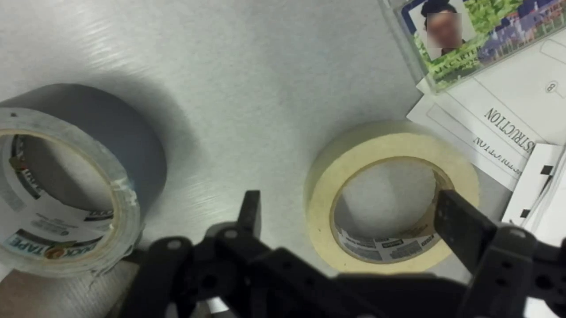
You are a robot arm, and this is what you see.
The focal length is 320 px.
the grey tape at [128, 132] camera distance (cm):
17.9
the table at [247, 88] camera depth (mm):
193
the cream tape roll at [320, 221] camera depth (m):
0.207
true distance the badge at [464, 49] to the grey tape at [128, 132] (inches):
7.5
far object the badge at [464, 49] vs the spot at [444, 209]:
badge at [464, 49]
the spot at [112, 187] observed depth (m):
0.164
